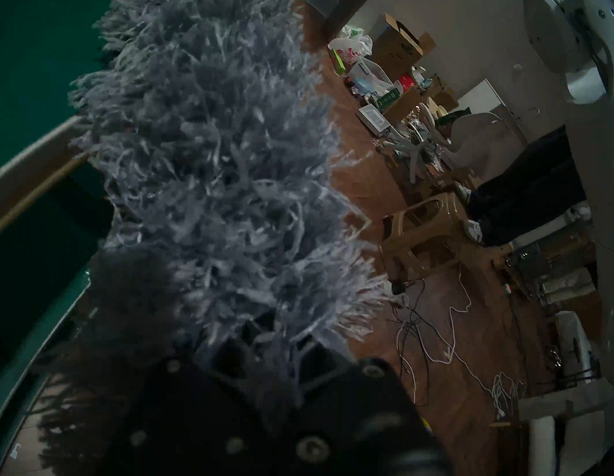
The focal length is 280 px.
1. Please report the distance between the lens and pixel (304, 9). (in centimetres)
285.9 cm.
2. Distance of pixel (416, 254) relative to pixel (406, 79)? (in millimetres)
2255 mm.
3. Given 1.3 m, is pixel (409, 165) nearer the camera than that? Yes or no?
No.
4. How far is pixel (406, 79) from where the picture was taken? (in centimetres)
293.4 cm.
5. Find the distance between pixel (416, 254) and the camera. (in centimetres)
168.7 cm.
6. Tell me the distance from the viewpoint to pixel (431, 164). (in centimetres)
276.7 cm.
